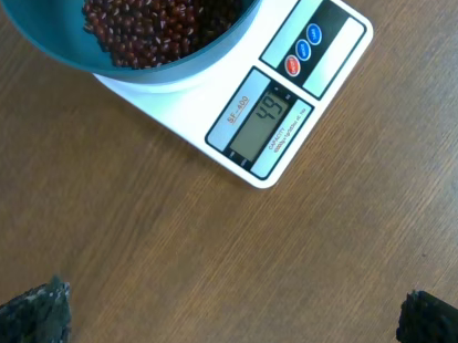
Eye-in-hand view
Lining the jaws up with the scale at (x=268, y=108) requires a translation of 21 millimeters right and 2 millimeters up.
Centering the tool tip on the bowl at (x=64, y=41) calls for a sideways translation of 115 millimeters left.
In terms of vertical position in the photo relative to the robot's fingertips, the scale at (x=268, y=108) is further up.
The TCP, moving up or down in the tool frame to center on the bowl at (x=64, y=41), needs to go 52 millimeters up.
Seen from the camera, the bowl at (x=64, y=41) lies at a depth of 234 millimeters.
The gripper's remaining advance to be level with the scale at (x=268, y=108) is 195 millimeters.
